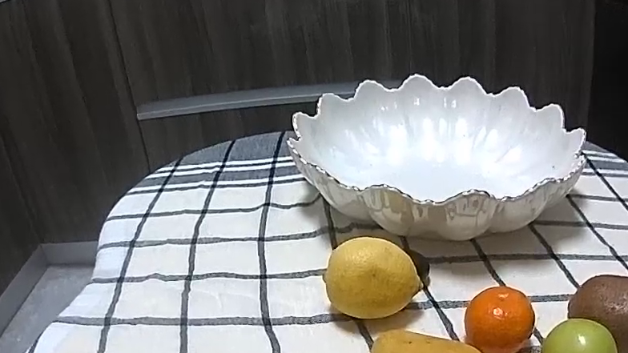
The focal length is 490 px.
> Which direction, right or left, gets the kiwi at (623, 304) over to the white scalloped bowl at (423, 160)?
left
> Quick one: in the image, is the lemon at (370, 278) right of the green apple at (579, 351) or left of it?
left
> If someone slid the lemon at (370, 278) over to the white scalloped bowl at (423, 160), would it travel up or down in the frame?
up
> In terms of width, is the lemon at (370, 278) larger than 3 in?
Nope
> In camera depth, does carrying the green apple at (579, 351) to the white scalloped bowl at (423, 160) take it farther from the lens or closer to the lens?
farther
